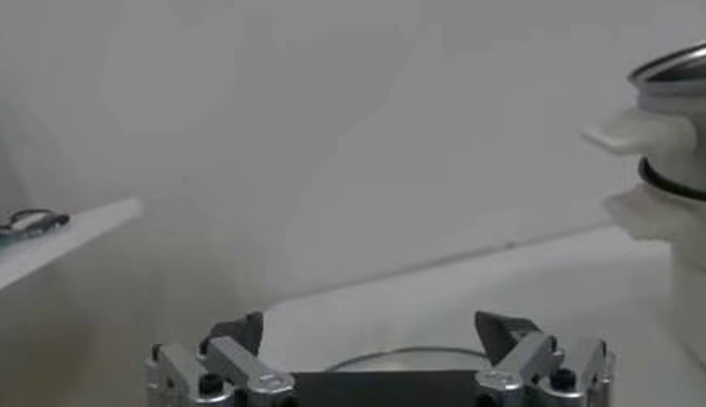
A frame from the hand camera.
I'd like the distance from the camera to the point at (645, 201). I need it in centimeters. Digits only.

36.7

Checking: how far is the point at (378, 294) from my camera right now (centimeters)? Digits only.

68.9

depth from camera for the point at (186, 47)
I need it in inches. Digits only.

27.3

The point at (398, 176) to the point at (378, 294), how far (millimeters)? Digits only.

157

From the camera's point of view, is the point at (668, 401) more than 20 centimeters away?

Yes

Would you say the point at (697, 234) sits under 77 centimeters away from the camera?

Yes

